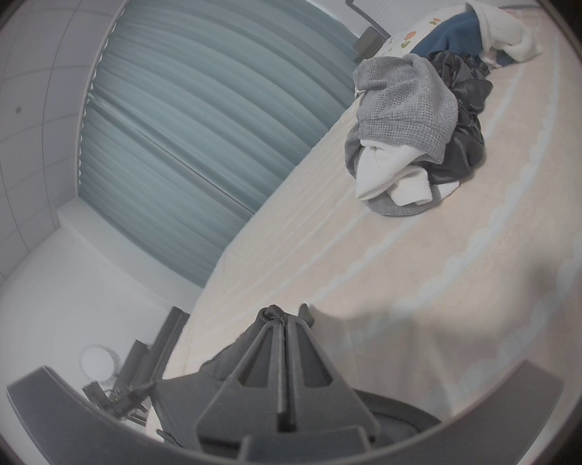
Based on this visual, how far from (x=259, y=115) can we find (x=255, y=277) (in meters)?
1.23

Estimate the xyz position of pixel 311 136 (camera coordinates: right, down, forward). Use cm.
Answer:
(16.1, -73.7, 122.2)

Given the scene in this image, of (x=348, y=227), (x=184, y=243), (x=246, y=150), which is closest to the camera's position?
(x=348, y=227)

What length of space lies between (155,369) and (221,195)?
6.916 feet

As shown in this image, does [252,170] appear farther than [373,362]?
Yes

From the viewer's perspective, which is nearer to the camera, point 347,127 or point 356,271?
point 356,271

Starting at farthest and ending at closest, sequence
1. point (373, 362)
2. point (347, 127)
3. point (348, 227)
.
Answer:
point (347, 127) → point (348, 227) → point (373, 362)

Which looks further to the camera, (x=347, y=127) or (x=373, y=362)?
(x=347, y=127)

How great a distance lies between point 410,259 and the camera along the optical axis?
152 millimetres

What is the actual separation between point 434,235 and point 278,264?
310mm

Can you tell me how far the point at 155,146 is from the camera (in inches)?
48.82

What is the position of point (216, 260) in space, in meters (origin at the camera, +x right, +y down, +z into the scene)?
(-0.930, 0.356, 2.037)

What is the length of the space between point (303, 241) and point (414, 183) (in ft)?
0.80

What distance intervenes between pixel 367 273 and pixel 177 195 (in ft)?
6.23

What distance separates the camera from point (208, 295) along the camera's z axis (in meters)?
0.91

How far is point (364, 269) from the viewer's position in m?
0.19

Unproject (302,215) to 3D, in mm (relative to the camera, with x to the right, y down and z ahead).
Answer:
(30, -45, 462)

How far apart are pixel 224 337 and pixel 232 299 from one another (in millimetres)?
142

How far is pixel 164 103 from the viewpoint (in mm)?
1030

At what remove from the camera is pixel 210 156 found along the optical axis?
1331 millimetres

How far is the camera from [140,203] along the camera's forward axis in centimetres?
157.9

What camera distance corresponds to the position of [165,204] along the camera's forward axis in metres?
1.60

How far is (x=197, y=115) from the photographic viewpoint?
112.5 cm
